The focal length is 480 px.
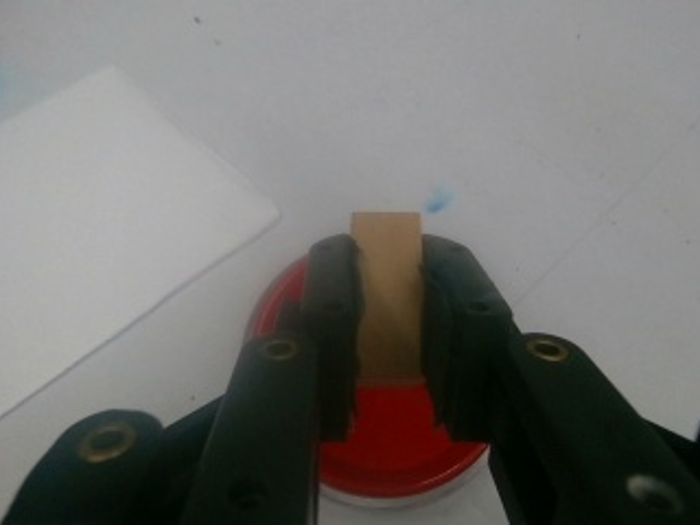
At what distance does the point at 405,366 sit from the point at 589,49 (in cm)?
21.1

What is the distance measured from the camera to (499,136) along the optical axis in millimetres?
199

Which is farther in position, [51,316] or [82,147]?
[82,147]

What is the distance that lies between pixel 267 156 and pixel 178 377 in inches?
3.52

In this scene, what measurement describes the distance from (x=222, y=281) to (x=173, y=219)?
31 mm

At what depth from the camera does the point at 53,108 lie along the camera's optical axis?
191mm

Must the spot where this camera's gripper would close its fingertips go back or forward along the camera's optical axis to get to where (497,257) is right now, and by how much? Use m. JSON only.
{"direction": "forward", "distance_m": 0.059}

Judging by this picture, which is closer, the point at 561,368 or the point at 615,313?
the point at 561,368

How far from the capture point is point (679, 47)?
23.4cm

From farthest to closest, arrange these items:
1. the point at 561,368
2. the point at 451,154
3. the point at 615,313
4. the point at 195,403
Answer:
the point at 451,154 → the point at 615,313 → the point at 195,403 → the point at 561,368

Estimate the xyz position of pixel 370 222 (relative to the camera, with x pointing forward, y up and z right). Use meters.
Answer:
(0.106, 0.009, 0.005)

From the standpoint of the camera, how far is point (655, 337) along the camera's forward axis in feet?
0.53

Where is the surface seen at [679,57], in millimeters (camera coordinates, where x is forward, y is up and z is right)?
(230, 99, 160)

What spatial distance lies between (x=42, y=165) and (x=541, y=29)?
0.758ft

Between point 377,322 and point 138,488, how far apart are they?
5.4 cm

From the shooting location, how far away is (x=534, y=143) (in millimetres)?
198

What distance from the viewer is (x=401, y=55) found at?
0.714ft

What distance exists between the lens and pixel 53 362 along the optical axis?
144mm

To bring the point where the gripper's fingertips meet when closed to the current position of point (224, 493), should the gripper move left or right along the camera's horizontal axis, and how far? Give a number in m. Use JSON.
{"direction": "left", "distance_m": 0.021}

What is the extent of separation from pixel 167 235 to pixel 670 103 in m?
0.22

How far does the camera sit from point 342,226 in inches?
6.83

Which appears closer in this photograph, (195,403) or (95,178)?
(195,403)

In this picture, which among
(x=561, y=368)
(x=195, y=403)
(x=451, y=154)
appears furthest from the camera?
(x=451, y=154)

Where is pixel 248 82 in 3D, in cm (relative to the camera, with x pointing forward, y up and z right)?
(20.4, 7.8, -4.4)

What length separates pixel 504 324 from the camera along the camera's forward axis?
77 mm

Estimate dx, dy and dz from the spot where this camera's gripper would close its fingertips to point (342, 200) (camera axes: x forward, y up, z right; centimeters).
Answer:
(6.6, 3.0, -1.1)

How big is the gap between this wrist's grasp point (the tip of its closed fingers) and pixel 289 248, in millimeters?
64
